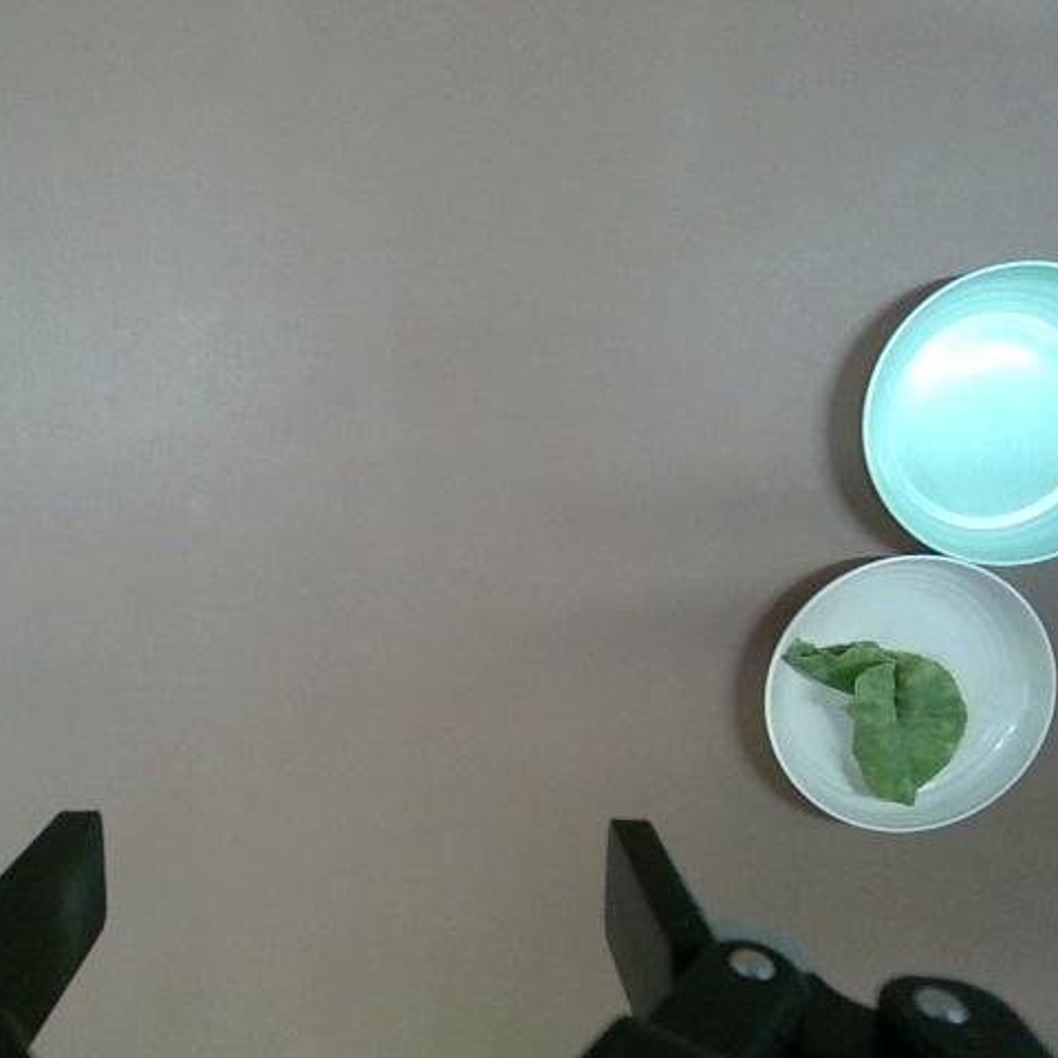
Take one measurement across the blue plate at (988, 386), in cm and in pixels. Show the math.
Real size ≈ 19.3 cm
Opposite edges: (986, 270), (986, 563)
Size in pixels = 563 − 270 = 293 px
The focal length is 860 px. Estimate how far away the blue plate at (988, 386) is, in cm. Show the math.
Depth = focal length × real size / size in pixels = 860 × 19.3 / 293 = 56.6 cm
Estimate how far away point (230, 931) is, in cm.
64.1
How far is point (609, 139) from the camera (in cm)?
56.0
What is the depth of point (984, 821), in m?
0.62
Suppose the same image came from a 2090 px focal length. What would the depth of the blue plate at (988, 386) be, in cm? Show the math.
Depth = focal length × real size / size in pixels = 2090 × 19.3 / 293 = 137.7 cm
